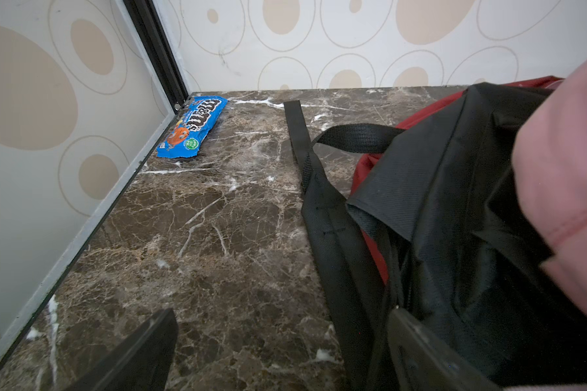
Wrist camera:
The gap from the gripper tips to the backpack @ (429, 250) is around 9 centimetres.
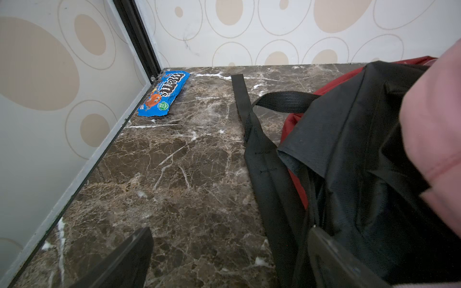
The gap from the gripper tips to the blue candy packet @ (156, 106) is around 25 centimetres.
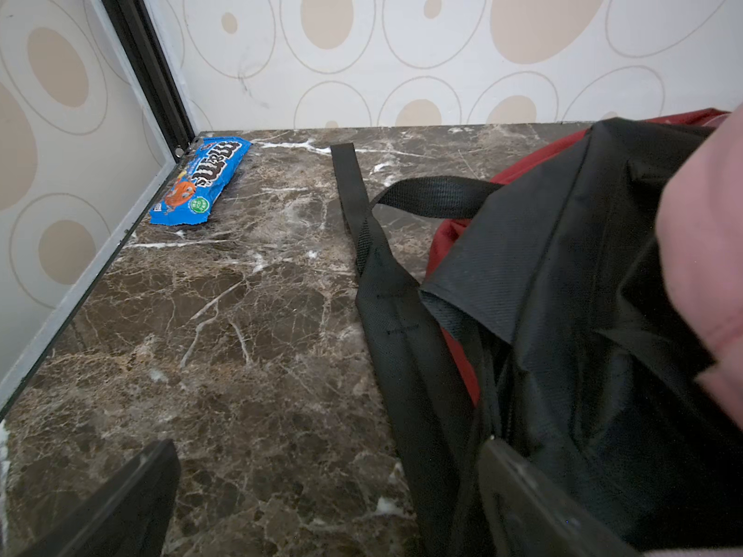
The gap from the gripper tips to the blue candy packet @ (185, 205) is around 25 centimetres.
